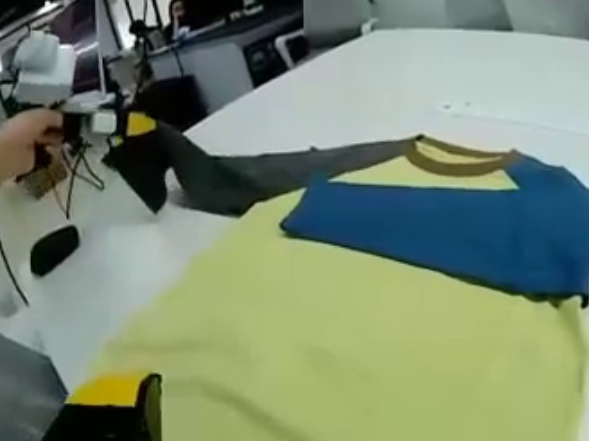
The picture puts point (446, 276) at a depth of twenty-seven centimetres.
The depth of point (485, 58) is sixty-eight centimetres.
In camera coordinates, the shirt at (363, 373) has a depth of twenty-three centimetres.
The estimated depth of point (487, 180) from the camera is thirty-five centimetres.
